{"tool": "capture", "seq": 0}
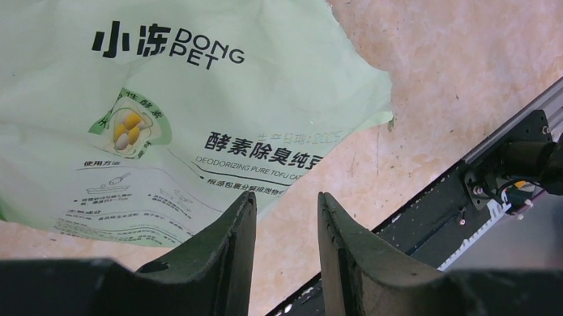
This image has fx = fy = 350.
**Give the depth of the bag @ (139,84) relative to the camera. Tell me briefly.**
Somewhere near 15.4 cm.

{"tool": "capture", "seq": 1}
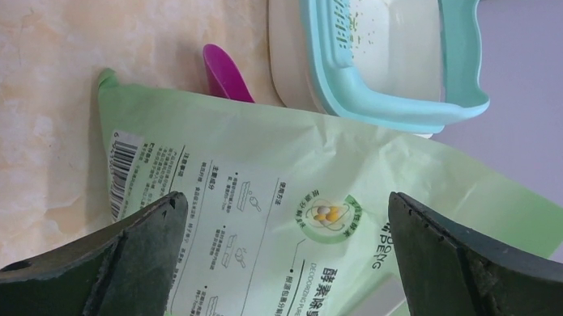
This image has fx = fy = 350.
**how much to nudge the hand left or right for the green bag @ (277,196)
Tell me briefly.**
About 0.6 cm to the left, I think.

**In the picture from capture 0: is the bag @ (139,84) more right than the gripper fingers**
no

